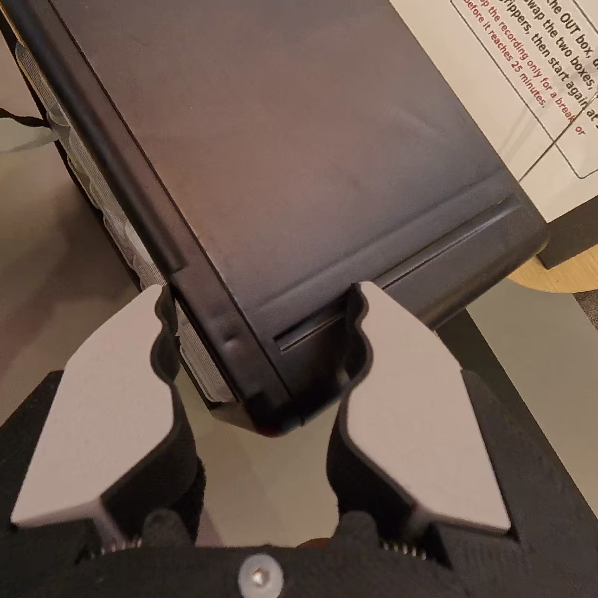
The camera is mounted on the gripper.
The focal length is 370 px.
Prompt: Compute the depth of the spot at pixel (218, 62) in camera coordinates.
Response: 155 mm.

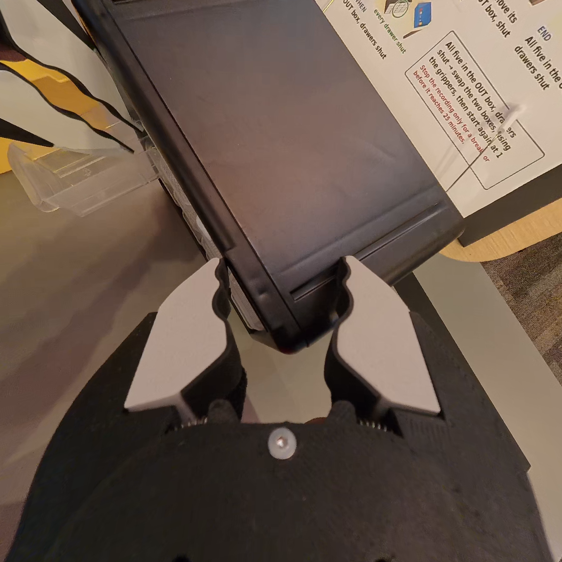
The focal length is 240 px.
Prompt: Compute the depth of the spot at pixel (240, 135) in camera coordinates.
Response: 144 mm.

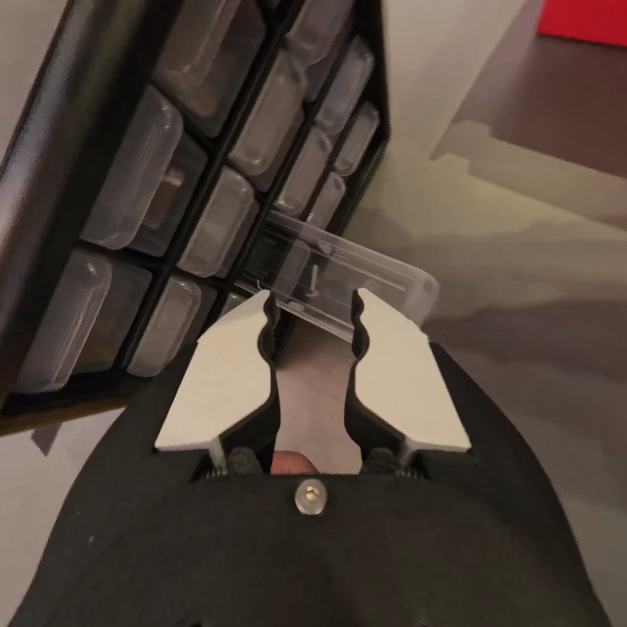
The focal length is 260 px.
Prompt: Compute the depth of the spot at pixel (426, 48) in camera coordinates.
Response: 257 mm.

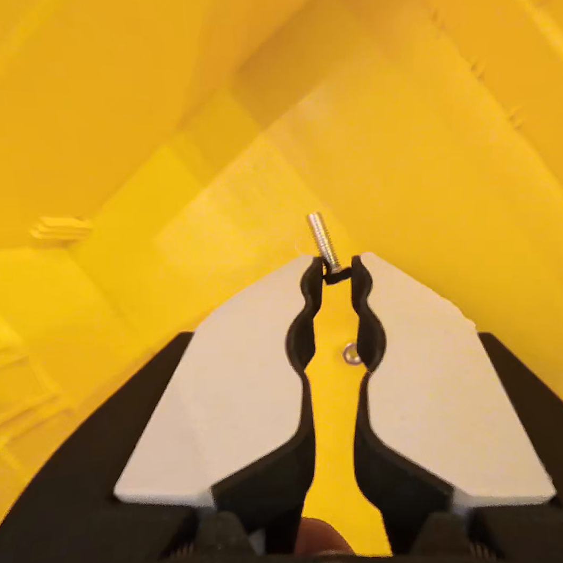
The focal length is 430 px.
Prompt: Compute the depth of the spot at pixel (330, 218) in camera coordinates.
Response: 179 mm.

